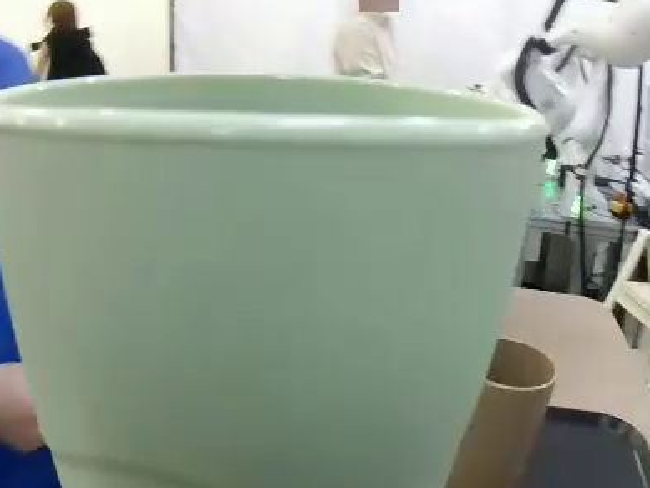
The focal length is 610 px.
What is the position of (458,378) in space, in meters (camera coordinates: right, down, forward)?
(0.017, 0.016, 0.072)

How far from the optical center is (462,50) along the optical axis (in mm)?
2923

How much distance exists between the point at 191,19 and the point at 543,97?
2.37 metres

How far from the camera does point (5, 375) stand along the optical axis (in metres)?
0.51

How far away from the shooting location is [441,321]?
6.5 cm

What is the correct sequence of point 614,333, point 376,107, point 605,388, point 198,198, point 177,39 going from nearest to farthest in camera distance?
1. point 198,198
2. point 376,107
3. point 605,388
4. point 614,333
5. point 177,39

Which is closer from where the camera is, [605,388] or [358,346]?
[358,346]

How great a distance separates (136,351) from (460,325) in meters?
0.04

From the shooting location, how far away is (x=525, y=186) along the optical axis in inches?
2.58

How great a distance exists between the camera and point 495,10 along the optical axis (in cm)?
279.8

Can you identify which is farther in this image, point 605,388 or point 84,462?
point 605,388

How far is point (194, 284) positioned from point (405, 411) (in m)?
0.03

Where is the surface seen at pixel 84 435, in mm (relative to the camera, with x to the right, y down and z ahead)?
(-29, 23, 68)

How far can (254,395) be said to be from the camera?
2.39 inches

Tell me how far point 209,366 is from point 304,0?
3.34m

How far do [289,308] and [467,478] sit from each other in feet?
1.54

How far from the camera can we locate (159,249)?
2.12 inches

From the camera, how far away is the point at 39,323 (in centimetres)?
6.3

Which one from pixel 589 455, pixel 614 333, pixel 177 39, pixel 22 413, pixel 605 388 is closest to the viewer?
pixel 22 413

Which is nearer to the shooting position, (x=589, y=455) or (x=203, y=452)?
(x=203, y=452)

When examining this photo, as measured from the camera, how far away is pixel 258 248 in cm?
5.4

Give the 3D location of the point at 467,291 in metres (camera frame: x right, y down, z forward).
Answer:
(0.016, 0.005, 0.065)

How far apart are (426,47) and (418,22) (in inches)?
5.55
